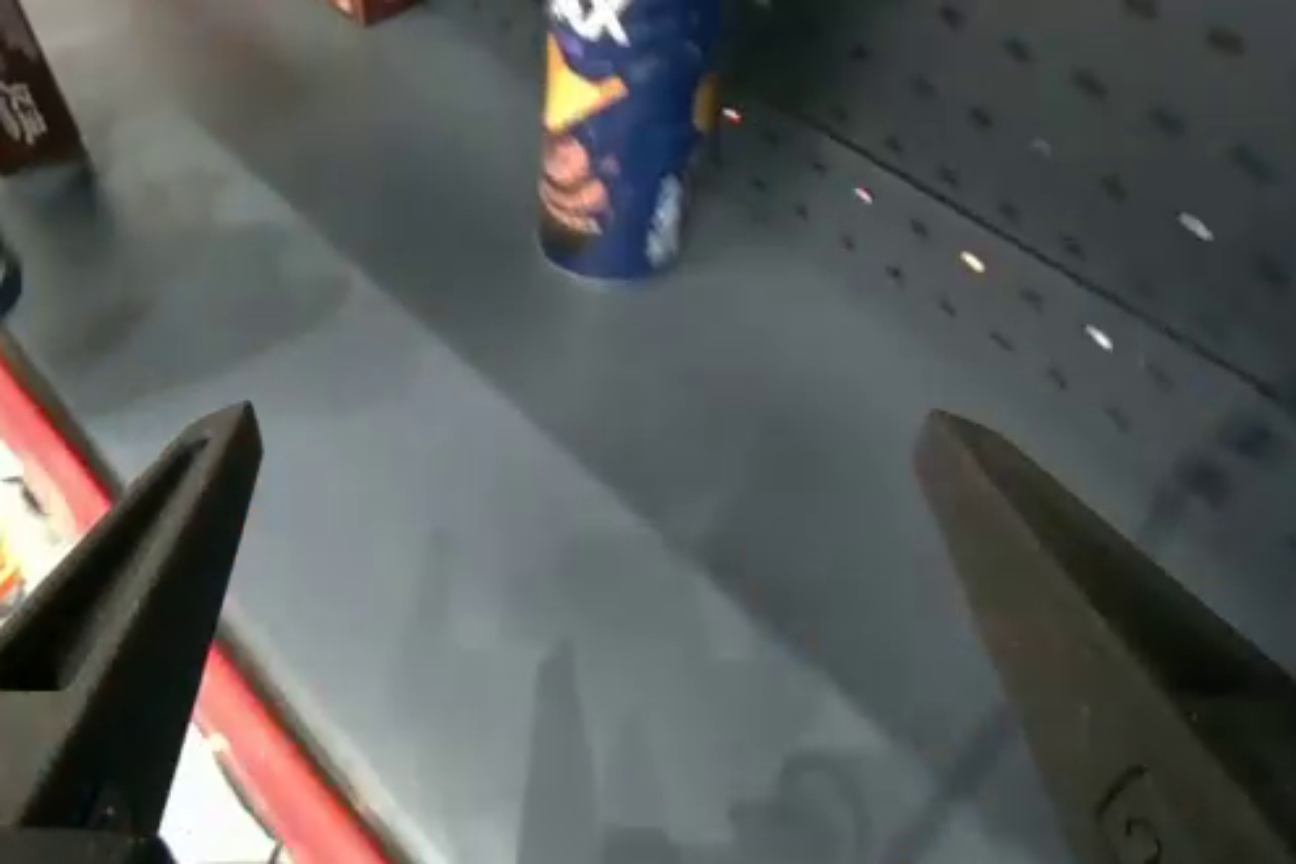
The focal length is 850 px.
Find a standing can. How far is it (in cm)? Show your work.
Location: (624, 121)
Edge pixels: (544, 131), (701, 135)
Size in the image = √((701 − 544)² + (135 − 131)²) = 157 px
True size ≈ 5.8 cm
Distance from the camera = focal length × true size ÷ size in the image = 850 × 5.8 ÷ 157 = 31.4 cm
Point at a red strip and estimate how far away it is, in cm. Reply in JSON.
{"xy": [90, 488], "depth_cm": 32.2}
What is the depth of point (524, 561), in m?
0.308
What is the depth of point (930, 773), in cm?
27.3
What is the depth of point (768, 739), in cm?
27.7
